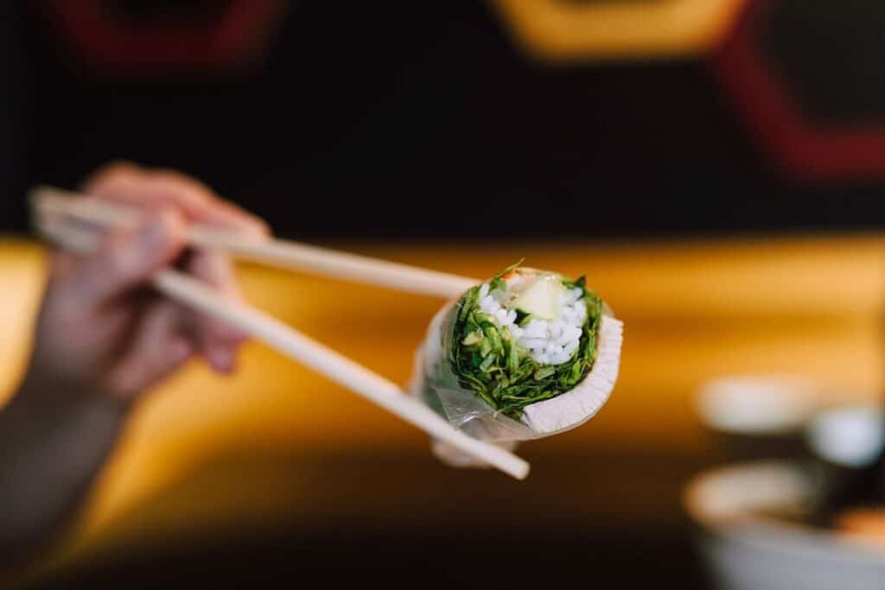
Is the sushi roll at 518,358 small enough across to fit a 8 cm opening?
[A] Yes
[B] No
A
